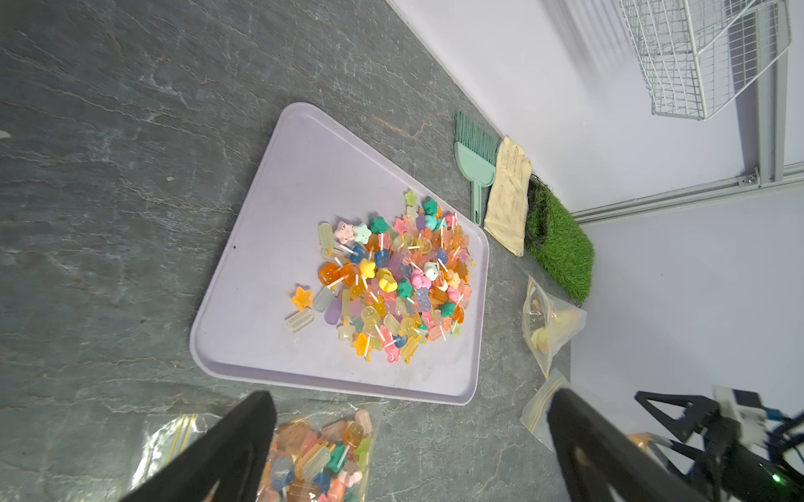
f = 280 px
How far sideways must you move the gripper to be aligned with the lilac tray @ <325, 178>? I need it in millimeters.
91 millimeters left.
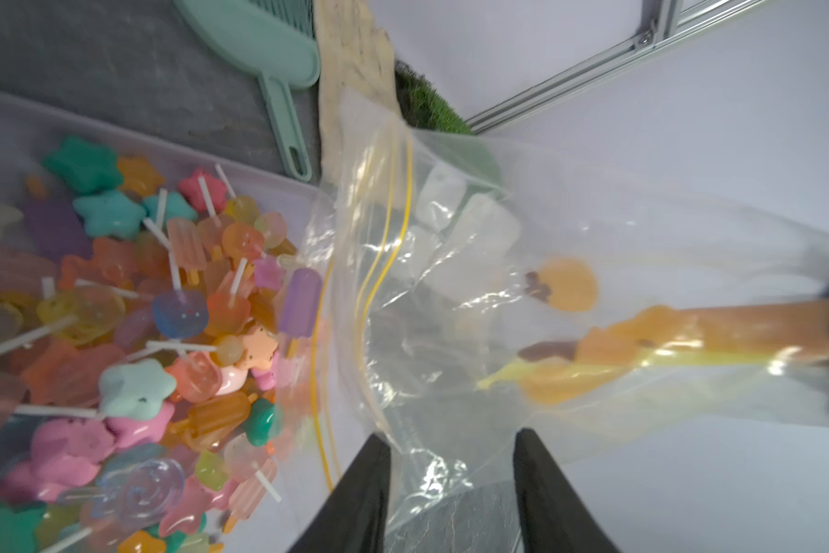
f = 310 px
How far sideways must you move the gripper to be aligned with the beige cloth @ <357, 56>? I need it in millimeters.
99 millimeters left.
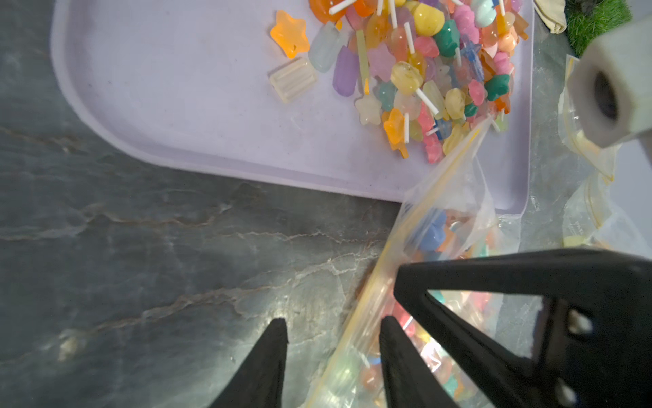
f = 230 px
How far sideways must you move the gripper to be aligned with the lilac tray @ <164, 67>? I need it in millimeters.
70 millimeters left.
